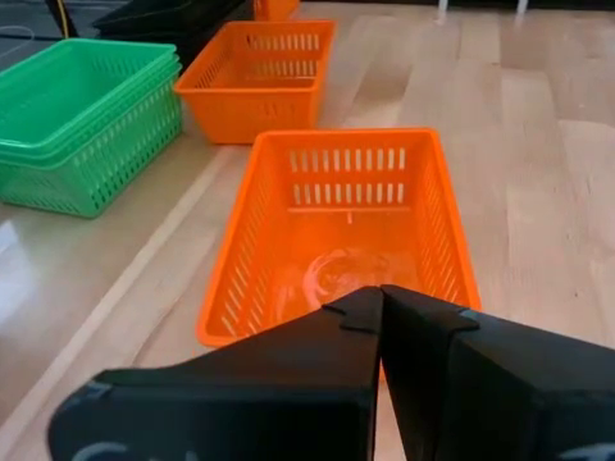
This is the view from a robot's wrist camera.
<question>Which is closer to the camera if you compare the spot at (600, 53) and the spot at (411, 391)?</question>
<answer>Should be the spot at (411, 391).</answer>
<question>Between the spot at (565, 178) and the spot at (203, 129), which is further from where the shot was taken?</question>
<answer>The spot at (203, 129), it's more distant.</answer>
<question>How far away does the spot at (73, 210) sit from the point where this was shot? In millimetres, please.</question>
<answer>About 310 mm from the camera.</answer>
